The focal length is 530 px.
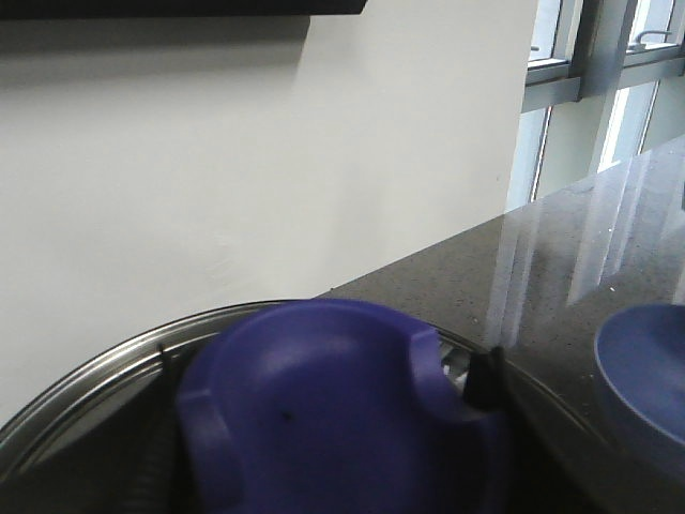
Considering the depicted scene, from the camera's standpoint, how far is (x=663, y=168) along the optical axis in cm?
98.2

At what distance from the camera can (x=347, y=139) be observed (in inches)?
20.93

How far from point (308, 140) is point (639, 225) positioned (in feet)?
1.76

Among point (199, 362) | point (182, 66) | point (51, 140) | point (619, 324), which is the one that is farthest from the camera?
point (619, 324)

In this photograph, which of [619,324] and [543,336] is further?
[543,336]

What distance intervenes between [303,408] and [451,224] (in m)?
0.63

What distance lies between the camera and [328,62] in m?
0.48

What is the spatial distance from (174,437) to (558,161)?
1.61m

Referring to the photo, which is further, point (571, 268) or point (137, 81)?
point (571, 268)

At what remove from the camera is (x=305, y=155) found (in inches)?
19.82

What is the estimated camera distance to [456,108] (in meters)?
0.63

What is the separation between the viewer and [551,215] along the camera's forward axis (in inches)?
31.11

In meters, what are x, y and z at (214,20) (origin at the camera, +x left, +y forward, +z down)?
(0.098, 0.406, -0.164)

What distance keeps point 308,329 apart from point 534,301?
1.743 ft

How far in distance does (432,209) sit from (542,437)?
0.60 metres

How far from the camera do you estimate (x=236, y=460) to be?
0.262 ft

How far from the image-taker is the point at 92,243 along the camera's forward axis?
40.1 cm

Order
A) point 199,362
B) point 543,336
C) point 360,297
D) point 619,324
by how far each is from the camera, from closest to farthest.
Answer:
point 199,362 → point 619,324 → point 543,336 → point 360,297

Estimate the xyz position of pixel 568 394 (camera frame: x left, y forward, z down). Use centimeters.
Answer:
(-19.3, 45.4, 13.6)

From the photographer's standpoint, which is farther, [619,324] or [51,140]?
[619,324]

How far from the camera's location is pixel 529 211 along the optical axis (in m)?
0.80

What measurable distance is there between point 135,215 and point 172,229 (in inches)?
1.34

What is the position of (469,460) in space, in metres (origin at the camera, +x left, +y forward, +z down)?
(-0.020, 0.086, 0.036)
